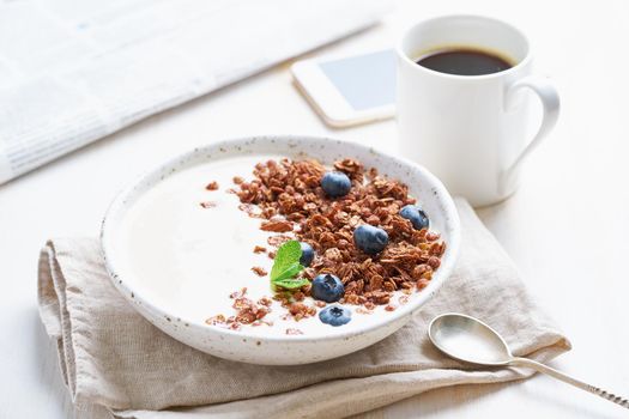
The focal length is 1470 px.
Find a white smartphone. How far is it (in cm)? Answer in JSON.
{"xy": [349, 87], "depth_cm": 93.8}
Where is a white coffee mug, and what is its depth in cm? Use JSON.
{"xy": [471, 107], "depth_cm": 79.9}
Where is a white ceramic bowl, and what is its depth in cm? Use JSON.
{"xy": [259, 340], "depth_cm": 66.1}
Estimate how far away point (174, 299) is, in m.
0.699
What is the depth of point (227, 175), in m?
0.790
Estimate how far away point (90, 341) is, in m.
0.713
